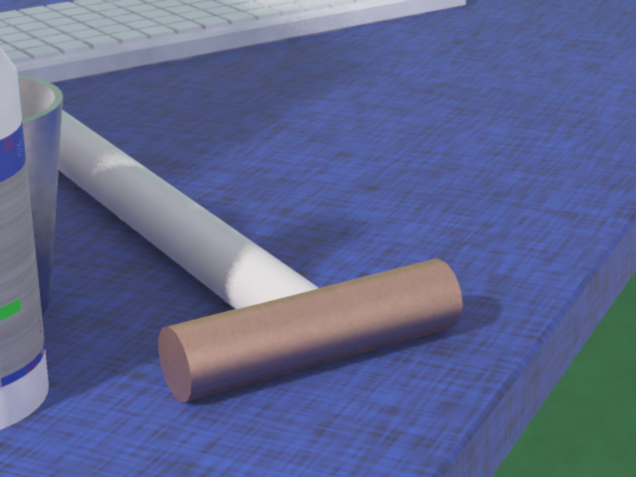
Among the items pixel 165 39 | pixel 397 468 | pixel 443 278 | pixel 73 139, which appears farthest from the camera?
pixel 165 39

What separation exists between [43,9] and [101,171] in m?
0.340

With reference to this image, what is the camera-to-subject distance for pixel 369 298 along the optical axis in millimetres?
544

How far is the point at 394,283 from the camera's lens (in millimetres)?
551

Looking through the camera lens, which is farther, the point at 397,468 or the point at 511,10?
the point at 511,10

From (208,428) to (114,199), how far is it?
18.6 centimetres

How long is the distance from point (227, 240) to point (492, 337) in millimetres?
109

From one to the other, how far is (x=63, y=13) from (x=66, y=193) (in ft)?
0.958

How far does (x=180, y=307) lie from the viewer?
597mm

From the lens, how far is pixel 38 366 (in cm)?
52.1

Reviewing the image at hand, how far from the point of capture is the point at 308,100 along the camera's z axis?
848mm

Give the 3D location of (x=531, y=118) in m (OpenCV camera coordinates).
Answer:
(0.113, -0.063, 0.809)

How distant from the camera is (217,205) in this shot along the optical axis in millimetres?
700

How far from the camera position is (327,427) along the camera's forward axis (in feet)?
1.659

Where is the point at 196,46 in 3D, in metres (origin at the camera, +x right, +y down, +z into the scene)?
(-0.074, -0.117, 0.932)

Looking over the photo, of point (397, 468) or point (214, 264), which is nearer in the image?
point (397, 468)

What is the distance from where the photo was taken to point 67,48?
2.947 feet
